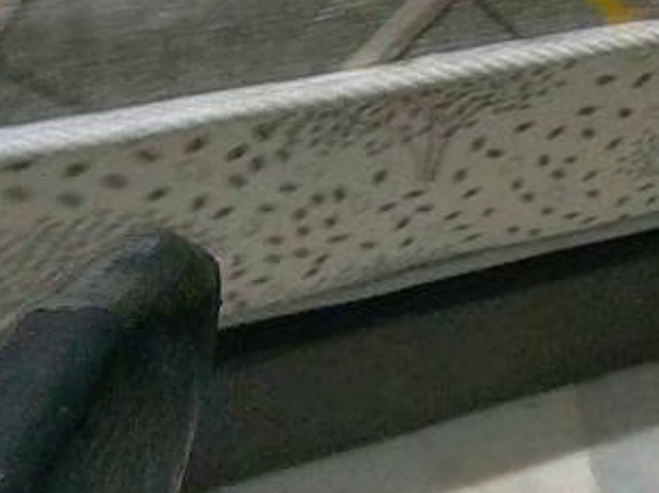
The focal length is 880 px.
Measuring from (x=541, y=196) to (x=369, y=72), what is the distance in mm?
127

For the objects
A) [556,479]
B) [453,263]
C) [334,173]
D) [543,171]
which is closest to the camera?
[334,173]

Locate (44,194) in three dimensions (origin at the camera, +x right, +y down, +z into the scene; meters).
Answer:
(-0.091, -0.017, 0.296)

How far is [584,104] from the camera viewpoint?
33.6 cm

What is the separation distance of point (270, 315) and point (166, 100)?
14.8cm

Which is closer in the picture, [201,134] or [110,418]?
[110,418]

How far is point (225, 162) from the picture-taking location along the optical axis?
0.31 metres

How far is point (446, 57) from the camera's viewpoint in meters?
0.30

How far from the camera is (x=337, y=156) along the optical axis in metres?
0.32

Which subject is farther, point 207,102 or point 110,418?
point 207,102

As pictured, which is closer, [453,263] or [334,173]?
[334,173]

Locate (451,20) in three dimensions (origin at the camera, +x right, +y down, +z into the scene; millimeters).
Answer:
(41, -76, 291)

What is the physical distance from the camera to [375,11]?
0.28 metres

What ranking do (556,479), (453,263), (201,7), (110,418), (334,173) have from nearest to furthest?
(110,418), (201,7), (334,173), (453,263), (556,479)

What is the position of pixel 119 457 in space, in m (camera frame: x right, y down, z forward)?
(-0.017, 0.017, 0.074)

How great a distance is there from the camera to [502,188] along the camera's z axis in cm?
36.9

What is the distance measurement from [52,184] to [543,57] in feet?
0.56

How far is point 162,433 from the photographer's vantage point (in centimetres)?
8.5

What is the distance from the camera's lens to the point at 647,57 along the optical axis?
1.062 ft

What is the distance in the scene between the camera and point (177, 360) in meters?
0.09

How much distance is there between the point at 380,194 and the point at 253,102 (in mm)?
80

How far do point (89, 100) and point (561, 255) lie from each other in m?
0.27
